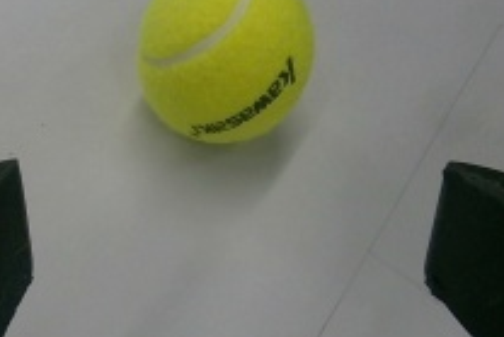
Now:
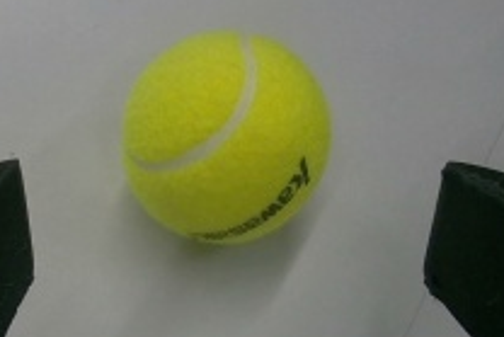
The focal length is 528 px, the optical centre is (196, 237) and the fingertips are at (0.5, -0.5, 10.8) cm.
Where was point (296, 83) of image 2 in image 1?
out of view
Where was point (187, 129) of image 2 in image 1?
[195, 25]
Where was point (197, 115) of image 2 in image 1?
[203, 13]
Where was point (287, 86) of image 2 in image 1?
out of view
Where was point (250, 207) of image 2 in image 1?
[245, 94]
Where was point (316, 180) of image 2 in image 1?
[301, 84]
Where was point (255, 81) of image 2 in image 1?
out of view
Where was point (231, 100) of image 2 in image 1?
[231, 2]
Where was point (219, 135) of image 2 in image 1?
[221, 30]
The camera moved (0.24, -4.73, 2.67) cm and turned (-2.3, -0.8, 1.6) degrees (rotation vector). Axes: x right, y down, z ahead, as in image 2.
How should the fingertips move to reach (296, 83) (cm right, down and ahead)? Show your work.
Match in image 1: out of view, so can't triangulate
Depth by eye ≈ 14.8 cm
Right of the camera = (x − centre x) × depth / focal length = (296 − 196) × 14.8 / 528 = 2.8 cm
Down from the camera = (y − centre y) × depth / focal length = (83 − 237) × 14.8 / 528 = -4.3 cm
From the fingertips = (right, down, depth) − fingertips = (2.8, -4.3, 14.8) − (0.5, -0.5, 10.8) = (2.3, -3.8, 4.0) cm
Would closing now pinch that exact spot? no
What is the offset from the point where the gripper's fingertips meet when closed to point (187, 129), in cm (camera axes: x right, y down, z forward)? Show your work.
Match in image 1: (195, 25)
Lens distortion: small
With the camera's turn undone = (195, 25) rotated by (2.3, 0.8, -1.6) degrees = (196, 0)
Shift in y = 0 − 129 = -129 px
Pixels from centre = 0 − 237 = -237 px
Depth = (focal length × move down − pixels from centre × move ahead) / shift = (528 × (-4.73) − (-237) × 2.67) / (-129) = (-2497.44 − (-632.79)) / (-129) = -1864.65 / (-129) = 14.5 cm
Right of the camera = (x − centre x) × depth / focal length = (187 − 196) × 14.5 / 528 = -0.2 cm
Down from the camera = (y − centre y) × depth / focal length = (129 − 237) × 14.5 / 528 = -3.0 cm
From the fingertips = (right, down, depth) − fingertips = (-0.2, -3.0, 14.5) − (0.5, -0.5, 10.8) = (-0.7, -2.5, 3.7) cm
Would closing now pinch that exact spot? no
